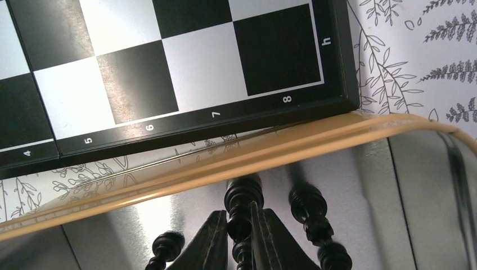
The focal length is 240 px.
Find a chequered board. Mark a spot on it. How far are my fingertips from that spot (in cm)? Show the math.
Where the fingertips would meet: at (244, 223), depth ≈ 9.5 cm
Chequered board: at (136, 60), depth ≈ 10.6 cm
Ahead = object depth − fingertip depth = 10.6 − 9.5 = 1.1 cm
Right of the fingertips ≈ -4.8 cm
Down from the fingertips ≈ -6.8 cm
Total distance = √(ahead² + right² + down²) = √(1.1² + (-4.8)² + (-6.8)²) = 8.4 cm
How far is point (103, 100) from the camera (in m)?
0.11
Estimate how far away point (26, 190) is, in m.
0.14
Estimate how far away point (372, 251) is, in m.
0.13
